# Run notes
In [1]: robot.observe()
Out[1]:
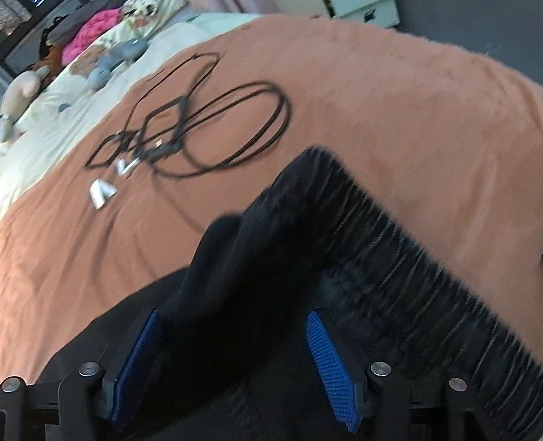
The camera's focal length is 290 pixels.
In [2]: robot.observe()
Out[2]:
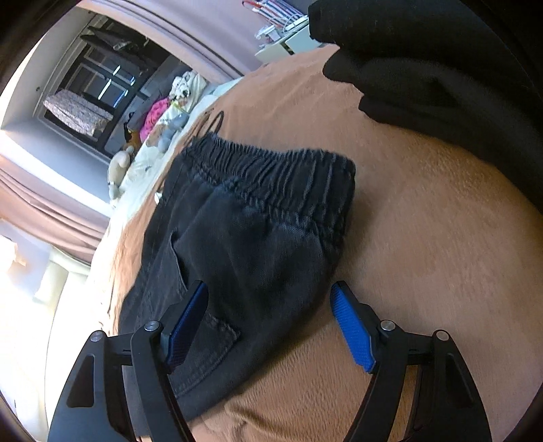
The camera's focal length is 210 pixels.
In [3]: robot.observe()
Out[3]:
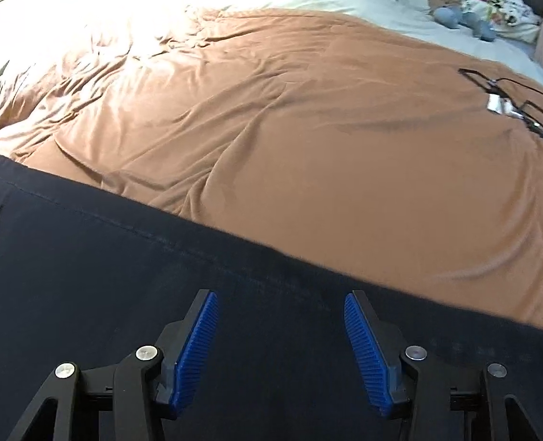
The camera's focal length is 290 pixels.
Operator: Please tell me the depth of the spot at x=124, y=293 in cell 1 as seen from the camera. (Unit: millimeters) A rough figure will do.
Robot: 231
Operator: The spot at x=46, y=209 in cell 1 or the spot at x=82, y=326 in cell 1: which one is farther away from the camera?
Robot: spot at x=46, y=209 in cell 1
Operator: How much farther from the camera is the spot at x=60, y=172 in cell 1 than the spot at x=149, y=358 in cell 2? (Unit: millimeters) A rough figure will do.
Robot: 393
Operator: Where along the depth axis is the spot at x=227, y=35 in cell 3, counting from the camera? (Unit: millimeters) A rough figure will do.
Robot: 595
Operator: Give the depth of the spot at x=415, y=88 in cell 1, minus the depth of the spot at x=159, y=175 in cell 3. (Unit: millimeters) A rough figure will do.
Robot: -80
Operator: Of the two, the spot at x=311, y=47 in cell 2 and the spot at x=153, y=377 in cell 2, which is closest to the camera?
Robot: spot at x=153, y=377 in cell 2
